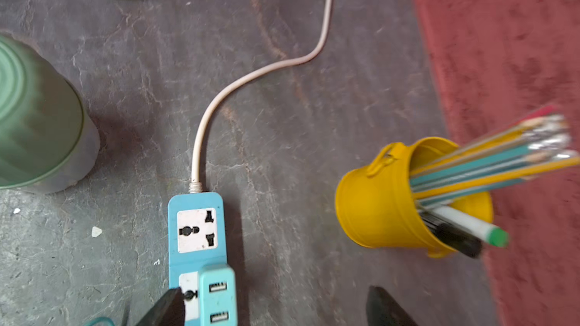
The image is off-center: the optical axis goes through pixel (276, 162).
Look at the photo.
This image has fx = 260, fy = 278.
How far is the blue power strip from the closed-fingertip point along each camera axis (x right, y down, z forward)? Report x, y, z in inches, measured from the fingertips.
(-2.9, -0.2, 5.5)
Locate the small teal plug adapter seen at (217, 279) relative to the gripper fingertips. Express the answer as x, y, z in inches on the camera axes x right, y down, z forward.
(-1.7, 1.2, 3.6)
